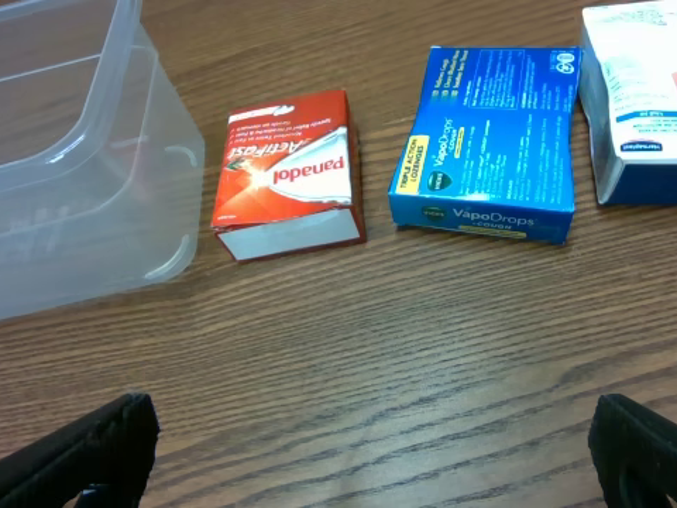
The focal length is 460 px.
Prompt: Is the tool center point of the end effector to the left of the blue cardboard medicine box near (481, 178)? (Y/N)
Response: Y.

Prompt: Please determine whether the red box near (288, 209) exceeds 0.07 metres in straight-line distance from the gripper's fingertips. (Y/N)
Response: Y.

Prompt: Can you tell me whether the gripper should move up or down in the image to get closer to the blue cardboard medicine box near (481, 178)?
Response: Up.

